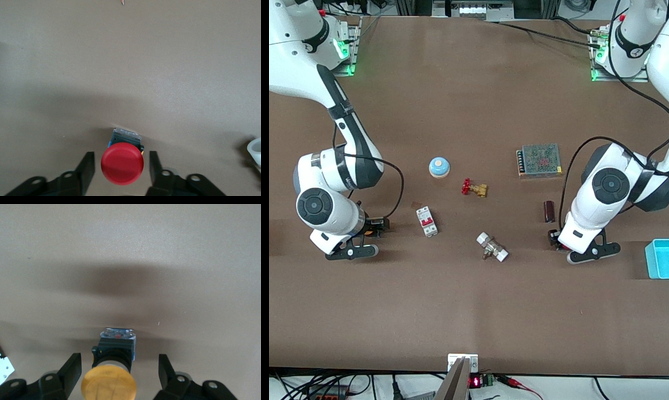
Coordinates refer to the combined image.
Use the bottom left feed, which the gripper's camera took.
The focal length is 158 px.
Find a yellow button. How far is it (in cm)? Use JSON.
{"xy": [109, 388], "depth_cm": 10.5}
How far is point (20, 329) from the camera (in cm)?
17.7
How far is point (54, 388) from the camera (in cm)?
9.9
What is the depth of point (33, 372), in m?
0.190
